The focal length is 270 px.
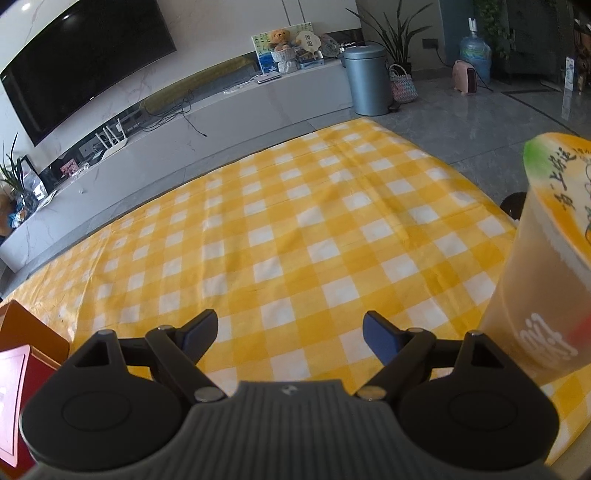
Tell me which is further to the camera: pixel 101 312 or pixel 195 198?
pixel 195 198

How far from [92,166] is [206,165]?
29.11 inches

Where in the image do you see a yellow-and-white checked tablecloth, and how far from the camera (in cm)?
(303, 236), 29.4 cm

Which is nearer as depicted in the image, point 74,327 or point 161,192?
point 74,327

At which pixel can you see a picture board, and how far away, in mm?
(265, 61), 1354 mm

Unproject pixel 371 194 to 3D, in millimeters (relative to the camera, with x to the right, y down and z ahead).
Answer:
(93, -64, 309)

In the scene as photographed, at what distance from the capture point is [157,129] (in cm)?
127.3

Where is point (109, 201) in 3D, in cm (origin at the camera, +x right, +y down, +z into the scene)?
(-113.6, -29.5, 144.0)

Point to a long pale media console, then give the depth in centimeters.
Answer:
[207, 122], 133.1 centimeters

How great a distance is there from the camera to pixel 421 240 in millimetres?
247

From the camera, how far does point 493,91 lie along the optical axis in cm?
134.2

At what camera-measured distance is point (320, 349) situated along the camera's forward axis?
0.207 metres

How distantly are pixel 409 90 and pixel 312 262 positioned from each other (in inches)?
61.33

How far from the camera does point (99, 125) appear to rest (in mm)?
1316

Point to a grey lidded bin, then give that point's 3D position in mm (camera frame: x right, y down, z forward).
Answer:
(368, 79), at (391, -861, 1187)

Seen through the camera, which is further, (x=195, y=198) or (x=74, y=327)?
(x=195, y=198)

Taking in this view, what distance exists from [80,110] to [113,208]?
0.710 meters

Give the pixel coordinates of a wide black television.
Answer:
(85, 63)

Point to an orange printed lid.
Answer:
(561, 178)

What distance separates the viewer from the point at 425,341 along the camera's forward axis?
0.081 metres

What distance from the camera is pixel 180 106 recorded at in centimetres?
141.5

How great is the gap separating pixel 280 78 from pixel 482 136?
1.078 m

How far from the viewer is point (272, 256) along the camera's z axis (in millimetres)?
286
